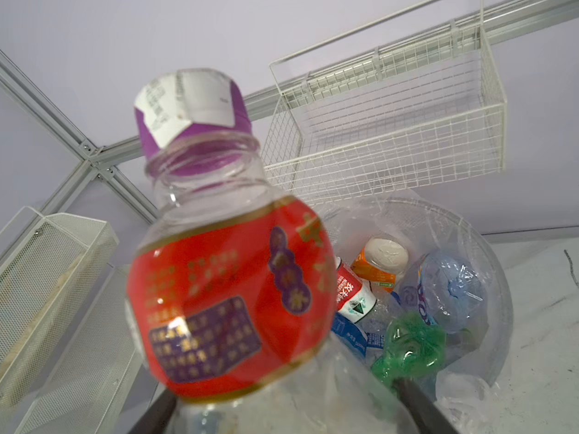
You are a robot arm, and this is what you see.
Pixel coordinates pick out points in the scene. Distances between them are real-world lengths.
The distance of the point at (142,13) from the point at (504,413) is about 75 cm.
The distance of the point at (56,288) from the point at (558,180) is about 89 cm.
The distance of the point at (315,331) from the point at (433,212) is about 33 cm.
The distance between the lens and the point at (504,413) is 44 cm.
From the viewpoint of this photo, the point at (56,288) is 57 cm away.
